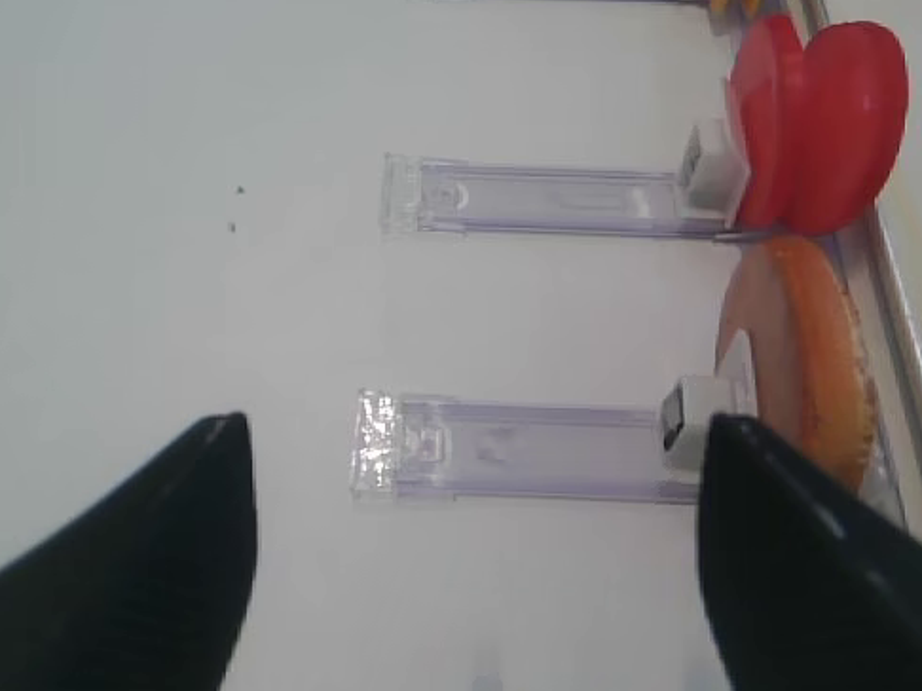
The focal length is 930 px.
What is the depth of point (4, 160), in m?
0.408
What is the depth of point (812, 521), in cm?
8.8
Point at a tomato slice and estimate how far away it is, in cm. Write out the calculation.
Location: (769, 69)
Endpoints: (767, 18), (767, 226)
Apparent size = 226 - 18 = 208 px
True size ≈ 7.9 cm
Depth = focal length · true size / apparent size = 930 · 7.9 / 208 = 35.3 cm
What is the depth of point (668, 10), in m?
0.470
